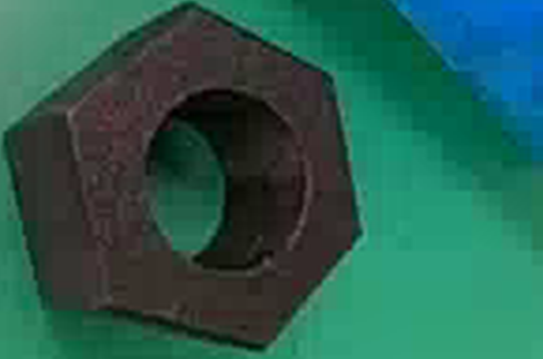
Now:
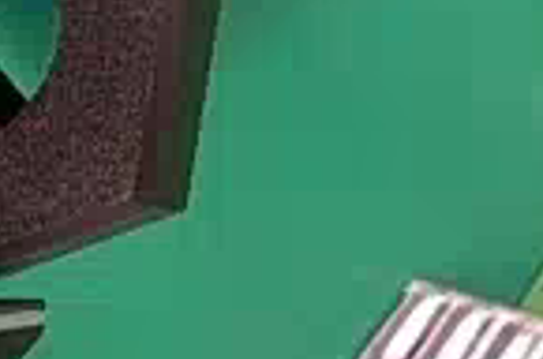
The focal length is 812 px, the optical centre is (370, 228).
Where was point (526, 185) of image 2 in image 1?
out of view
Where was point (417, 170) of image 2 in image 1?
out of view
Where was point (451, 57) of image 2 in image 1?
out of view
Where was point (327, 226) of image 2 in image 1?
out of view
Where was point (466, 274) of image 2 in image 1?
out of view
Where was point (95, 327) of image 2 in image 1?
out of view
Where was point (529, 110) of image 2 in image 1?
out of view
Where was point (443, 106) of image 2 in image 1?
out of view
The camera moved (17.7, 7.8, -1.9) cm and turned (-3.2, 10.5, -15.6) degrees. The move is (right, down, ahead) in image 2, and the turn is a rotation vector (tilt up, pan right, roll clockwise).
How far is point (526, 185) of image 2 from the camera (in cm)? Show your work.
Match in image 1: out of view, so can't triangulate
Estimated depth ≈ 76.1 cm
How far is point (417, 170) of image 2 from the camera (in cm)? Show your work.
Match in image 1: out of view, so can't triangulate
Estimated depth ≈ 64.3 cm
